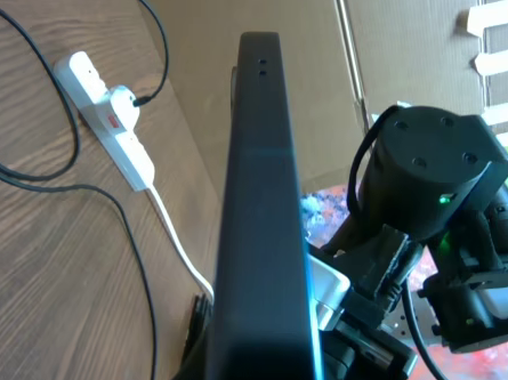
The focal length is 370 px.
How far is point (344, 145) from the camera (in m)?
0.998
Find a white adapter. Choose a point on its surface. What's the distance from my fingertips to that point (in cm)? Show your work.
Where the fingertips would meet: at (257, 319), depth ≈ 9.5 cm
White adapter: at (106, 107), depth ≈ 46.3 cm
Forward = object depth - fingertip depth = 46.3 - 9.5 = 36.8 cm
Right of the fingertips ≈ -19.3 cm
Down from the fingertips ≈ -13.4 cm
Straight-line distance = √(forward² + right² + down²) = √(36.8² + (-19.3)² + (-13.4)²) = 43.7 cm
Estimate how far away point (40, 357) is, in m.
0.311
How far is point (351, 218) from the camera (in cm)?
25.4
